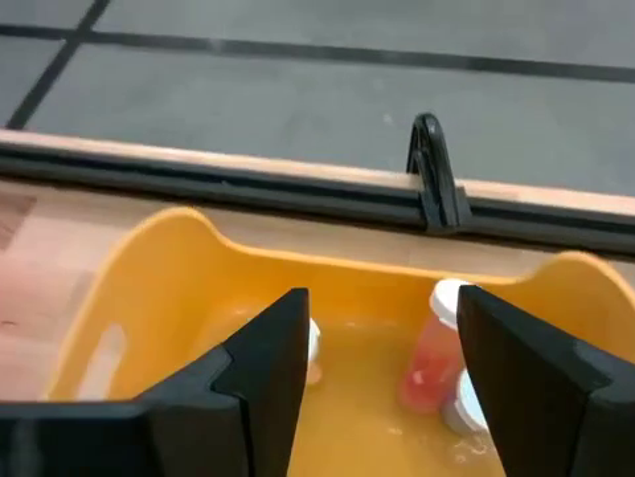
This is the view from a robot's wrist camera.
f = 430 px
Can you tell how far the black rail located at x=327, y=199 is from the camera? In centimetres, please.
Answer: 25.4 cm.
How far does the camera sit from the surface at x=610, y=146? In centimetres, please.
Answer: 119.7 cm.
So how far away from us is the surface at x=540, y=96 in this picture? In centimetres, please.
Answer: 131.9 cm.
